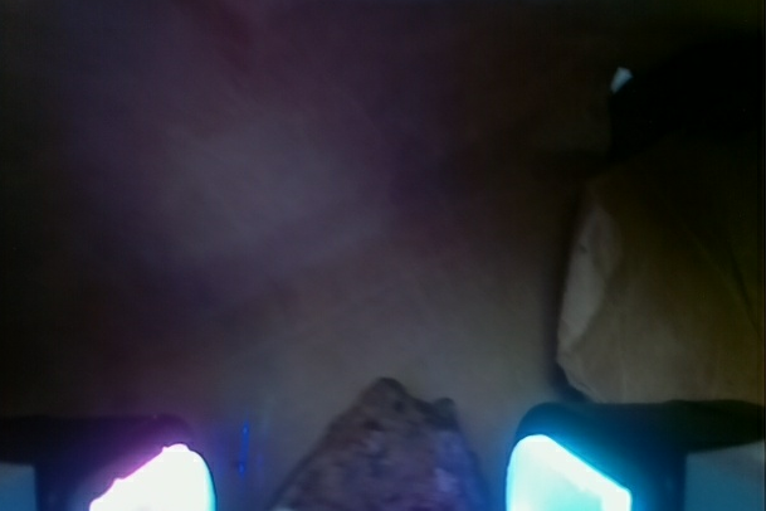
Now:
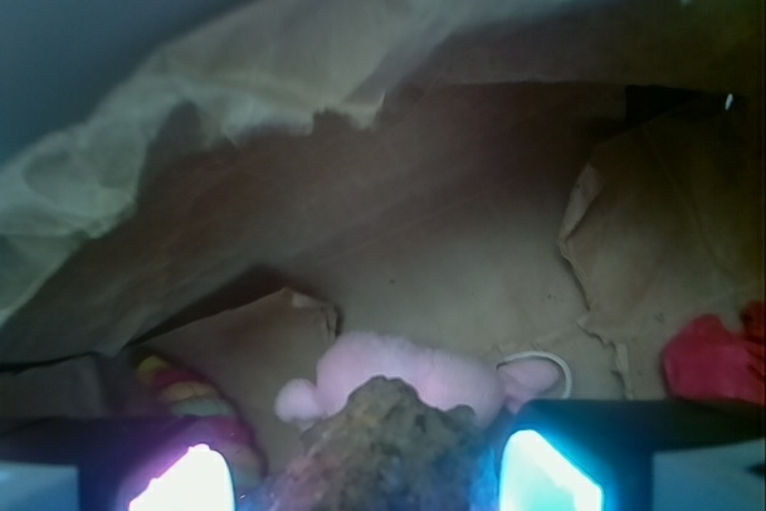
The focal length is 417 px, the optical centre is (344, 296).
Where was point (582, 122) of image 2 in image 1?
[557, 158]
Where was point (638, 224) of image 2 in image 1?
[670, 315]
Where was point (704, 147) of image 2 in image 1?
[741, 191]
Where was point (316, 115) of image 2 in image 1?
moved
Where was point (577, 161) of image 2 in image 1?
[558, 217]
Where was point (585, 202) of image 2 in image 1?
[599, 278]
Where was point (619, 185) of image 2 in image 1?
[632, 252]
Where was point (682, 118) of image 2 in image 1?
[702, 150]
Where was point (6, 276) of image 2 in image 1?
out of view
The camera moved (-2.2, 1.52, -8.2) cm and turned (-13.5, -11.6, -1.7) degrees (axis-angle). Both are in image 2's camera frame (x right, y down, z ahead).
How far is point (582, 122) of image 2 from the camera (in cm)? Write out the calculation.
In image 1: (557, 158)
Lens distortion: too large to triangulate
Depth ≈ 16.2 cm
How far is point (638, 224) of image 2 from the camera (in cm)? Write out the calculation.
In image 1: (670, 315)
Lens distortion: too large to triangulate
Depth ≈ 15.5 cm
